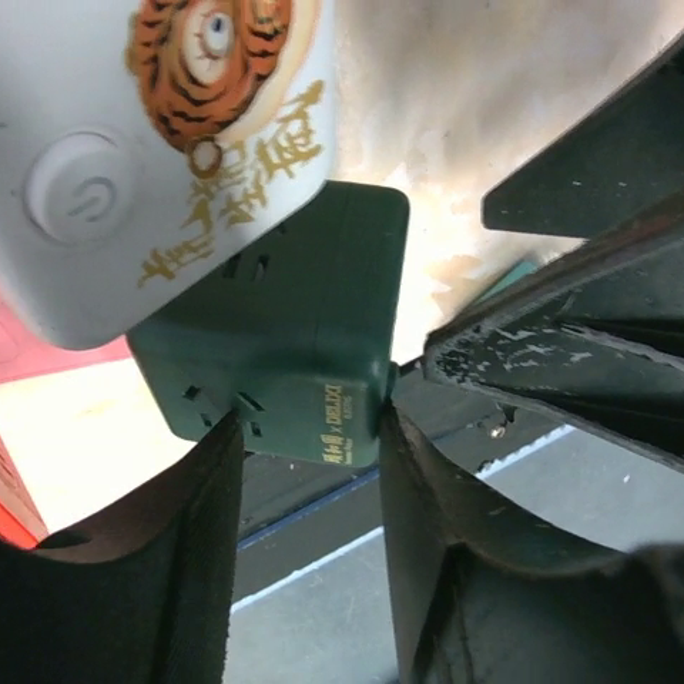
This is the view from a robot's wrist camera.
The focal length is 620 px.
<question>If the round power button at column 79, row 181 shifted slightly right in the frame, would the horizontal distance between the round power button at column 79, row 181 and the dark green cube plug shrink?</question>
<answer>Yes</answer>
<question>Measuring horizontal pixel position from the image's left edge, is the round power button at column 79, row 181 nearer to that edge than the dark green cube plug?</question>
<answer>Yes</answer>
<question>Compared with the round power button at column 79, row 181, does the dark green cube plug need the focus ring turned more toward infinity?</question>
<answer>Yes</answer>
